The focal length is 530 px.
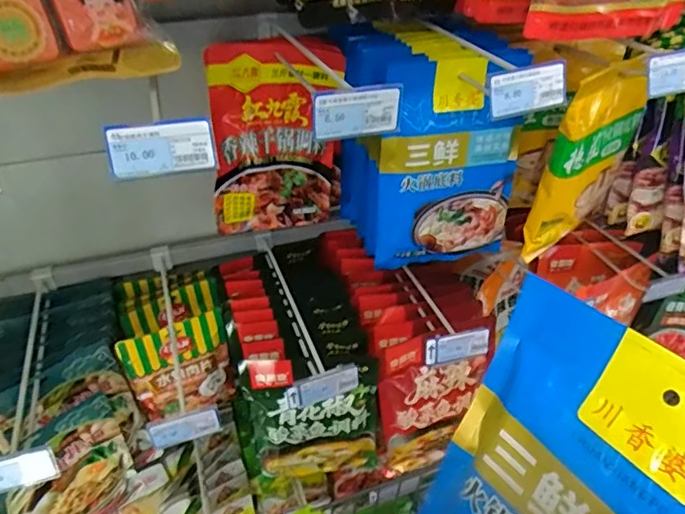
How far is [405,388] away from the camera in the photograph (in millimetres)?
809

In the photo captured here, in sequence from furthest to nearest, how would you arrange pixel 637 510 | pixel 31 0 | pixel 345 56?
pixel 345 56 → pixel 31 0 → pixel 637 510

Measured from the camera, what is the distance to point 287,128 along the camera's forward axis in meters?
0.761

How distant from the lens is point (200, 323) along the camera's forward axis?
82.2 cm

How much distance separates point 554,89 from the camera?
50.0 cm

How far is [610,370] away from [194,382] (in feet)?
2.356

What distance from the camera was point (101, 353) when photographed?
0.779 m

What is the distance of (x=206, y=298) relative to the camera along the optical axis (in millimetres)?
894

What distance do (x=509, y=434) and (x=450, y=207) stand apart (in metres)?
0.412

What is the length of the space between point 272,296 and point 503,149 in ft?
1.358

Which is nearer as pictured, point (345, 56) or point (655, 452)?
point (655, 452)

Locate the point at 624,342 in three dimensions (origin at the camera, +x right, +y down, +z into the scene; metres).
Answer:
(0.149, 0.045, 0.278)

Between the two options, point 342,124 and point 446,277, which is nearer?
point 342,124

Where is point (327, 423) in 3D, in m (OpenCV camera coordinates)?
(-0.023, 0.255, 0.808)

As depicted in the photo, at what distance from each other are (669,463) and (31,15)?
494mm

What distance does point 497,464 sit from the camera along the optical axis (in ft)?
1.071

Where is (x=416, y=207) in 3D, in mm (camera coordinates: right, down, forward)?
(95, -63, 678)

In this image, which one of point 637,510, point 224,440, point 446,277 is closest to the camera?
point 637,510

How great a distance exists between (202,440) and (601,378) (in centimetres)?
94.7

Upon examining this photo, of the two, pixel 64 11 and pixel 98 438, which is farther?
pixel 98 438

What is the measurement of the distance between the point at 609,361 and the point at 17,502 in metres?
0.738

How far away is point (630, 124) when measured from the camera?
2.209 ft

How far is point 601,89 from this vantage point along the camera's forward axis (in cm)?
59.8
